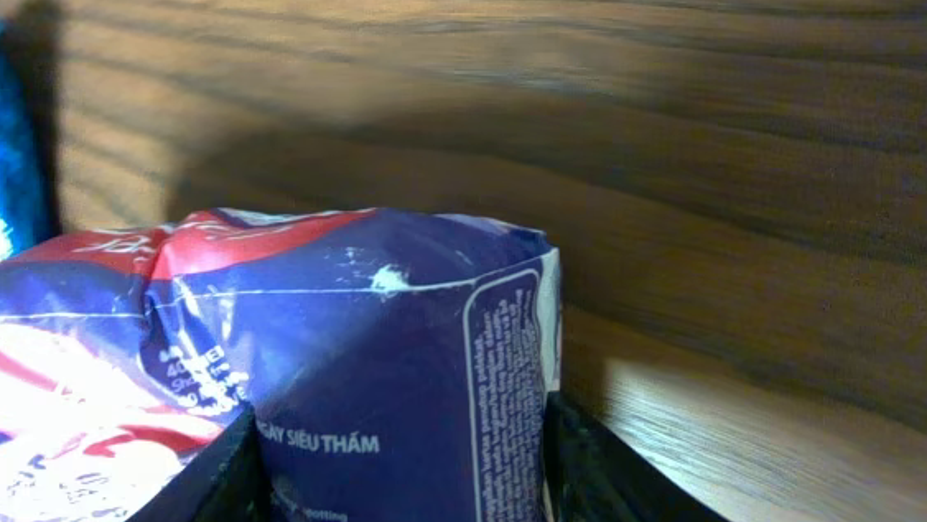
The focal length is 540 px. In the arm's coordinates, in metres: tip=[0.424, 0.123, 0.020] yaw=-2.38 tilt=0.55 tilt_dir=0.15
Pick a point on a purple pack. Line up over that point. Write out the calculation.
Purple pack: pixel (363, 320)
Spot straight below the gripper: (395, 447)
Offset right in the picture ≈ 0.004 m
Offset up in the picture ≈ 0.028 m
Picture right, in the arm's axes = (cos(yaw), sin(yaw)) = (cos(-2.38), sin(-2.38)) = (-0.724, -0.690)
Picture up, in the arm's axes = (-sin(yaw), cos(yaw)) = (0.690, -0.724)
Move = offset right × picture right + offset up × picture up = 0.004 × (-0.724, -0.690) + 0.028 × (0.690, -0.724) = (0.016, -0.023) m
Target = tip + move = (0.424, 0.123) + (0.016, -0.023) = (0.440, 0.100) m
Distance to move = √(0.016² + (-0.023)²) = 0.028 m
Lined up already (within 0.02 m)? 0.028 ≥ 0.02, so no
